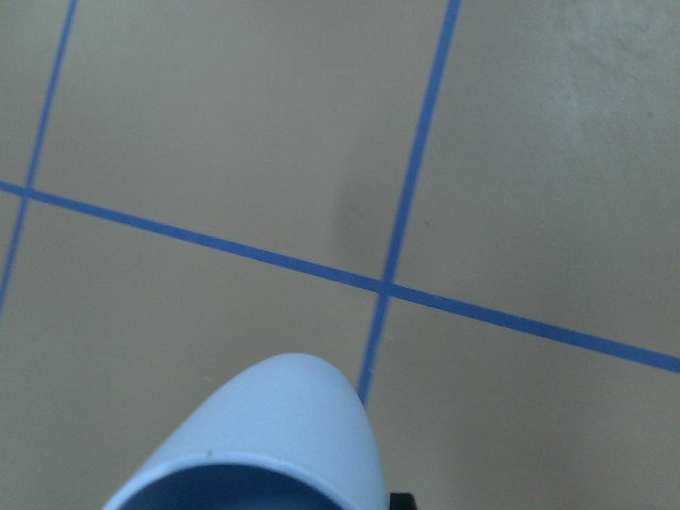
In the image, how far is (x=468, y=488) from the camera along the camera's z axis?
352 mm

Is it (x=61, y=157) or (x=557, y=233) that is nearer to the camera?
(x=557, y=233)

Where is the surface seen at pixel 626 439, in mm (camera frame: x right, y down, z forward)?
(191, 125, 327)

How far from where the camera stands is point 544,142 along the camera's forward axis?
36.1 centimetres

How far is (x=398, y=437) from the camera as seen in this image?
14.54 inches

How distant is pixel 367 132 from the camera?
1.317 ft

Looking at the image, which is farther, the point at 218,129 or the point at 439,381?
the point at 218,129

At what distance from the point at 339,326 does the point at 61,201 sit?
1.022 ft

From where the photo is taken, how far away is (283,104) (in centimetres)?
42.6

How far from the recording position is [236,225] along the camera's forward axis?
0.43 metres

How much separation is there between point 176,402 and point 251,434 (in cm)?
34.3

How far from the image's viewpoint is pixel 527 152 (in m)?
0.36

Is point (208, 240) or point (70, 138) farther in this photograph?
point (70, 138)

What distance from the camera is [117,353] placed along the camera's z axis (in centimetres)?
45.0

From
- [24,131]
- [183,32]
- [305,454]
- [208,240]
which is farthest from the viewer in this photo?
[24,131]

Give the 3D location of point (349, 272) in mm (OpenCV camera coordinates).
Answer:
(7, 15, 394)

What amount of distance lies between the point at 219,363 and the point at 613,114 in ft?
1.19

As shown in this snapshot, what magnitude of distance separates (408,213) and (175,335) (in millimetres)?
230

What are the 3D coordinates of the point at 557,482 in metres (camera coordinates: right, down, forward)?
(0.149, 0.158, 0.336)

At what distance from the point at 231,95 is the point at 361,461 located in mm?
386

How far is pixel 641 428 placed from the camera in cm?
32.5

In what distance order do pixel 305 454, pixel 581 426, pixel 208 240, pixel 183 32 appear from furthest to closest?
pixel 183 32 → pixel 208 240 → pixel 581 426 → pixel 305 454

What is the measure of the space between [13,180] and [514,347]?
0.51 meters
